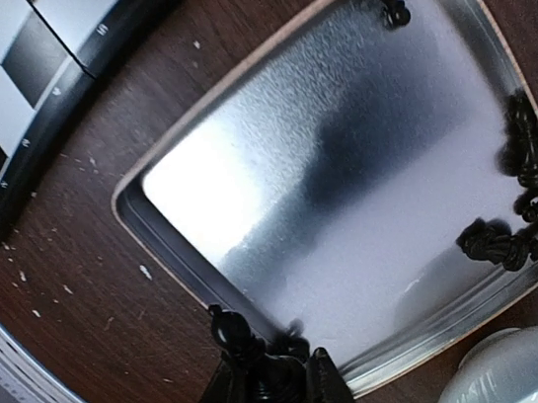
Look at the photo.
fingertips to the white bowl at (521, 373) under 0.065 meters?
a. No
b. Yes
a
